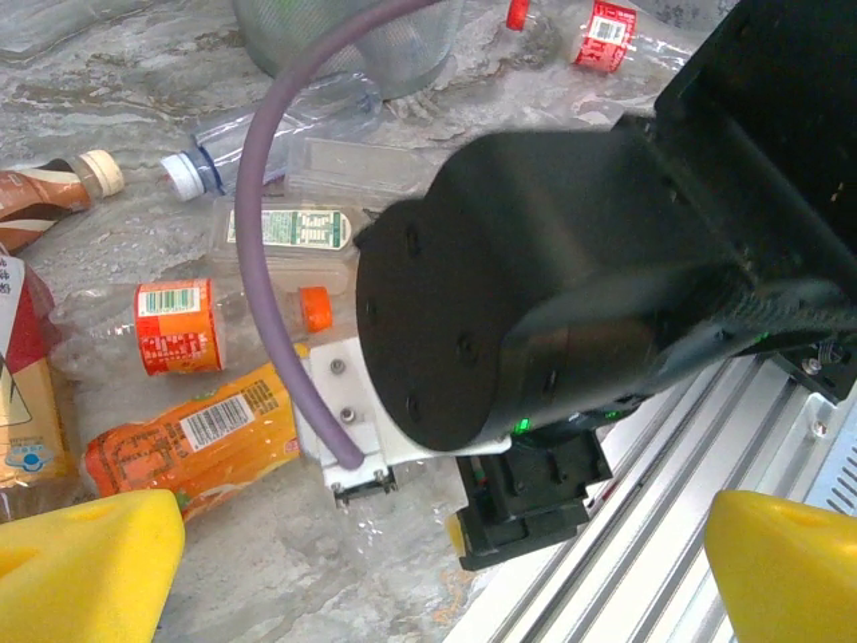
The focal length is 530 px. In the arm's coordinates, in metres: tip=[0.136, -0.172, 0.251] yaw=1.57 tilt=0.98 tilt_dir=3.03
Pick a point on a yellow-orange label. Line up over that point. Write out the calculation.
Yellow-orange label: pixel (174, 311)
Spot straight below the gripper: (376, 590)
Offset right in the image ≈ -0.126 m
Offset up in the image ≈ 0.138 m
Image right, in the arm's axes = (cos(yaw), sin(yaw)) = (cos(1.57), sin(1.57)) = (0.001, 1.000)
Image up, in the arm's axes = (-sin(yaw), cos(yaw)) = (-1.000, 0.001)
Move = offset right · image right + offset up · image up = -0.126 · (0.001, 1.000) + 0.138 · (-1.000, 0.001) = (-0.138, -0.126) m
Target = tip + move = (0.136, -0.172) + (-0.138, -0.126) = (-0.002, -0.298) m
Length of the move = √((-0.138)² + (-0.126)²) = 0.187 m
Already lined up (within 0.02 m)? 0.187 ≥ 0.02, so no
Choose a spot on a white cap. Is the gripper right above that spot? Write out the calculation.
White cap: pixel (185, 180)
Spot straight below the gripper: (376, 590)
Offset right in the image ≈ -0.152 m
Offset up in the image ≈ 0.257 m
Image right, in the arm's axes = (cos(yaw), sin(yaw)) = (cos(1.57), sin(1.57)) = (0.001, 1.000)
Image up, in the arm's axes = (-sin(yaw), cos(yaw)) = (-1.000, 0.001)
Move = offset right · image right + offset up · image up = -0.152 · (0.001, 1.000) + 0.257 · (-1.000, 0.001) = (-0.257, -0.152) m
Target = tip + move = (0.136, -0.172) + (-0.257, -0.152) = (-0.121, -0.324) m
Length of the move = √((-0.257)² + (-0.152)²) = 0.299 m
Lined up (within 0.02 m)? 0.299 ≥ 0.02, so no
